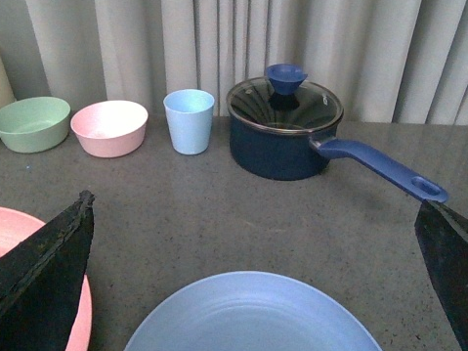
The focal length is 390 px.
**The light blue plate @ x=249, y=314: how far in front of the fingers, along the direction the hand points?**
about 0.148 m

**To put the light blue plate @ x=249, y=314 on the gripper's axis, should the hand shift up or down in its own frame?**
down

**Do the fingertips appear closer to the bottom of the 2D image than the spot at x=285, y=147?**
yes

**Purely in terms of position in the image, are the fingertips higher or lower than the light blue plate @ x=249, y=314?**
higher

